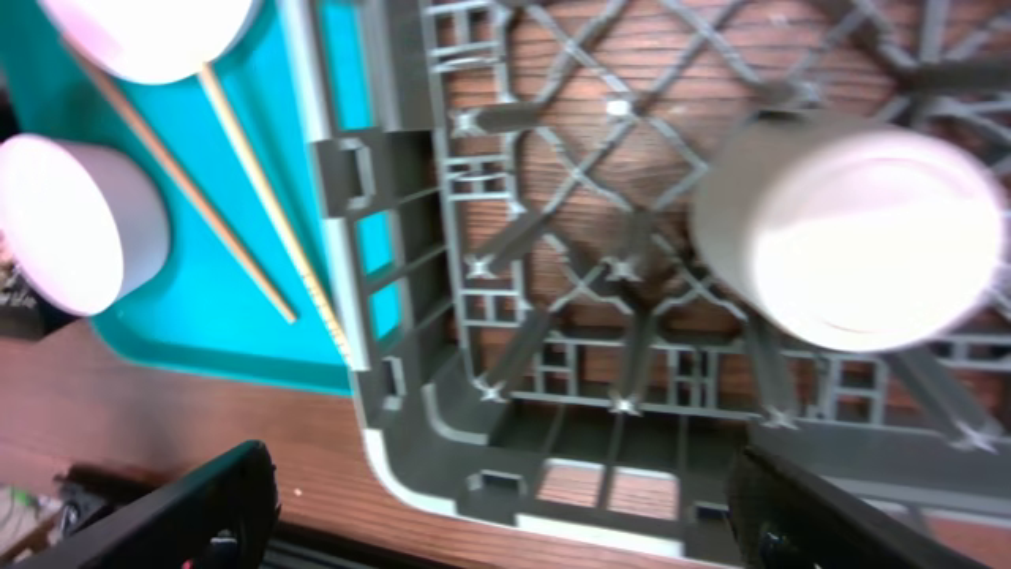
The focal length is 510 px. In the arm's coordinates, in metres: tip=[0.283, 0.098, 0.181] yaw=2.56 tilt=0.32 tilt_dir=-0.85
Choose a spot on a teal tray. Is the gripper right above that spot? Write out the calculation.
Teal tray: at (198, 324)
Going straight down, the gripper lands at: (614, 235)
Offset right in the picture ≈ -0.305 m
Offset up in the picture ≈ -0.097 m
Picture right, in the arm's axes = (cos(yaw), sin(yaw)) = (cos(2.56), sin(2.56)) = (-0.836, 0.549)
Picture up, in the arm's axes = (-sin(yaw), cos(yaw)) = (-0.549, -0.836)
Move = offset right × picture right + offset up × picture up = -0.305 × (-0.836, 0.549) + (-0.097) × (-0.549, -0.836) = (0.308, -0.086) m
Goal = tip + move = (0.283, 0.098) + (0.308, -0.086) = (0.591, 0.012) m
Distance to move = √(0.308² + (-0.086)²) = 0.320 m
Lined up (within 0.02 m)? 0.320 ≥ 0.02, so no
